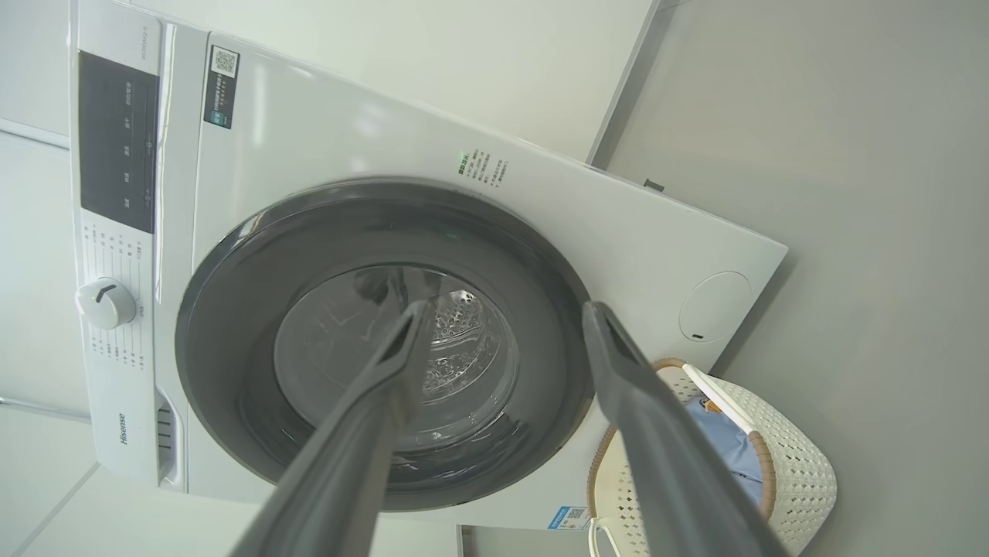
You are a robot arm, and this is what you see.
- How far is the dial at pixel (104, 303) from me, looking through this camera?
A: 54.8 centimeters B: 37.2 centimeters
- B
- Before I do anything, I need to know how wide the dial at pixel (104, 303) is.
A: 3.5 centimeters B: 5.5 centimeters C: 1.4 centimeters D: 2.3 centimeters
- B
